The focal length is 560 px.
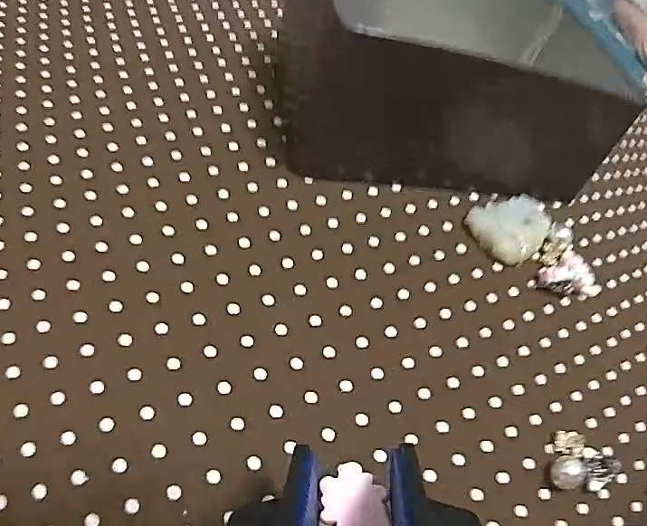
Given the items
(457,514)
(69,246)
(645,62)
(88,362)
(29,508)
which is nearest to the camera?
(457,514)

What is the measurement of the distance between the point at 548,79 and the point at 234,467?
17.4 centimetres

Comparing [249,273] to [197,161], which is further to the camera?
[197,161]

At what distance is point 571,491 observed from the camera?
0.16 meters

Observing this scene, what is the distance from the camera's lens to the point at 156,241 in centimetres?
18.3

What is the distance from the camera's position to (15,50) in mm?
230

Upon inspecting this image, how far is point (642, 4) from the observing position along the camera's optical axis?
50.35 inches

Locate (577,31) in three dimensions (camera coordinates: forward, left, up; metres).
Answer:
(0.252, -0.129, 0.124)

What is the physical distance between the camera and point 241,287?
0.18 metres

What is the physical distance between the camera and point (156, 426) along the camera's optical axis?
0.477 ft

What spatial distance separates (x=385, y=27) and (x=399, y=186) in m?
0.07

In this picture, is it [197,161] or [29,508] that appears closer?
[29,508]

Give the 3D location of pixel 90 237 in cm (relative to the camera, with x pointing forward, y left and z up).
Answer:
(17.7, 7.8, 1.0)

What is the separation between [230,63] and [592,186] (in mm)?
198

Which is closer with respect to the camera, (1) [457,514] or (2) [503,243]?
(1) [457,514]

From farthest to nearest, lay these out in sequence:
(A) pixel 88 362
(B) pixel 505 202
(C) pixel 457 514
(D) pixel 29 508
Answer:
1. (B) pixel 505 202
2. (A) pixel 88 362
3. (D) pixel 29 508
4. (C) pixel 457 514

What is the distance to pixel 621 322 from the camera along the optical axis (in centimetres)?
21.9

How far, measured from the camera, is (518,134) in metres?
0.22

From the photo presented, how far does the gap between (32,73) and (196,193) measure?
10.9 cm

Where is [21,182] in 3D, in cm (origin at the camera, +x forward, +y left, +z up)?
(18.4, 11.1, 3.2)

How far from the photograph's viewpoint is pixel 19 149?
19.3 centimetres

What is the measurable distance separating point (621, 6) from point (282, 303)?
1.63 meters

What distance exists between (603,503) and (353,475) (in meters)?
0.10
